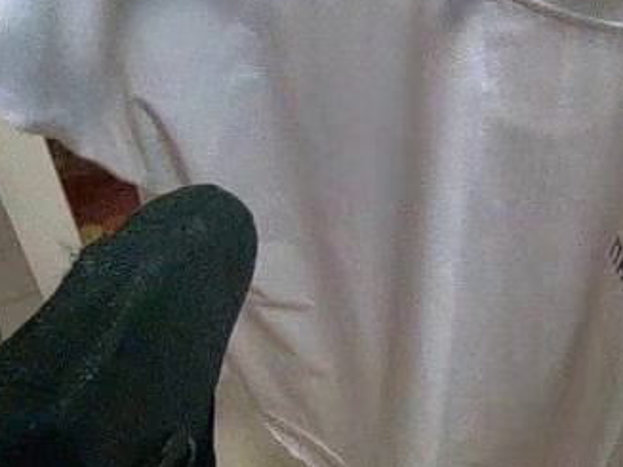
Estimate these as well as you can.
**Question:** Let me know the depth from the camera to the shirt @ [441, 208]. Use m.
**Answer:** 0.379 m

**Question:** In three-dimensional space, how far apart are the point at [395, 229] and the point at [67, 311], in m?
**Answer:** 0.348 m

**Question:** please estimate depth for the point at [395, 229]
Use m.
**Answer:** 0.416 m

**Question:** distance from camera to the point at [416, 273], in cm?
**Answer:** 41.6 cm

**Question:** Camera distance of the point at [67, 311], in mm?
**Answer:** 74 mm

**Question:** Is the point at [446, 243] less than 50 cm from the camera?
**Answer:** yes

